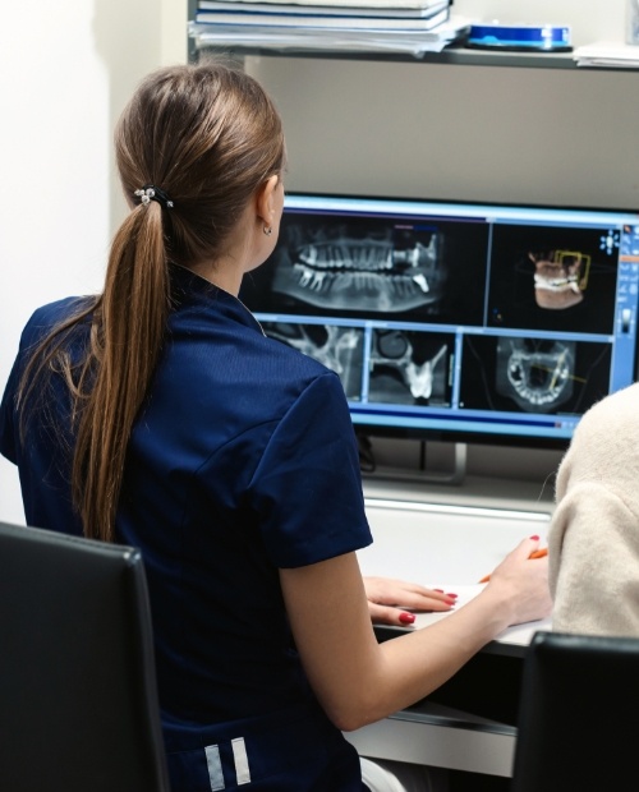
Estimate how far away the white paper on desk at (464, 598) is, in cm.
196.0
